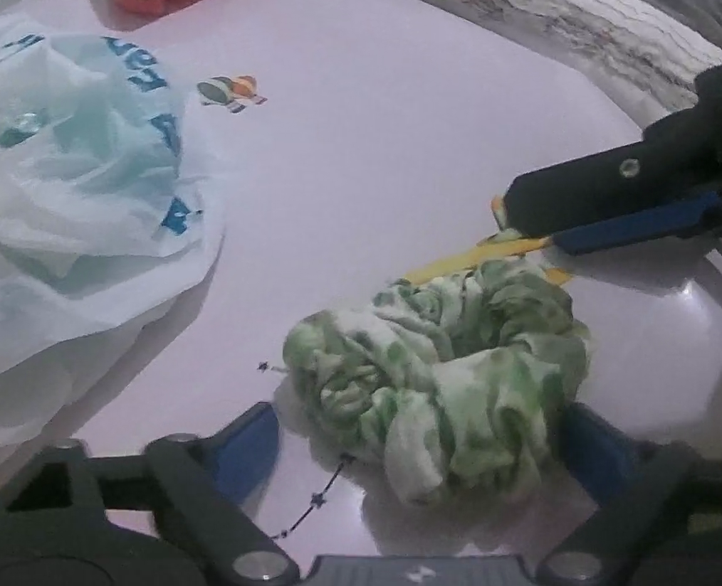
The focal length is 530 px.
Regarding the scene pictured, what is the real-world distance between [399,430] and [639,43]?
0.849 feet

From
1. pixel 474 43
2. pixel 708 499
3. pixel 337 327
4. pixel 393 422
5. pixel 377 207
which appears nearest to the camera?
pixel 708 499

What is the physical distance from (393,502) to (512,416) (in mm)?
56

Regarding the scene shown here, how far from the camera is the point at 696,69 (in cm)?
23.3

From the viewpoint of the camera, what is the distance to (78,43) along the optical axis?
169 mm

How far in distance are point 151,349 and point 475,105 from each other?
18.3 cm

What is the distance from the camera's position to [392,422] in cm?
12.2

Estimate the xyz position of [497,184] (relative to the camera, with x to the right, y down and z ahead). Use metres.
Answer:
(0.056, -0.045, 0.212)

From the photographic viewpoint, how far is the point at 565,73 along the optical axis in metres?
0.256

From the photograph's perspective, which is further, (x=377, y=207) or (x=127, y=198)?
(x=377, y=207)

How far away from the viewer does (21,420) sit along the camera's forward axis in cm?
15.3

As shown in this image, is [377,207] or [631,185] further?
[377,207]

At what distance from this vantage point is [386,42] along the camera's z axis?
283mm

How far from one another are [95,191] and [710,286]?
0.239 m

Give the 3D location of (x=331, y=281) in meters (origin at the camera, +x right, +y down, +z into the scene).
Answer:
(-0.011, -0.004, 0.190)

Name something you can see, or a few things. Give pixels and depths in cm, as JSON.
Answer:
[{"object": "tied white plastic bag", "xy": [8, 200], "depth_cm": 14.5}]

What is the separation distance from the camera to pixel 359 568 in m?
0.062

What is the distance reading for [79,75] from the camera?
16.4 centimetres
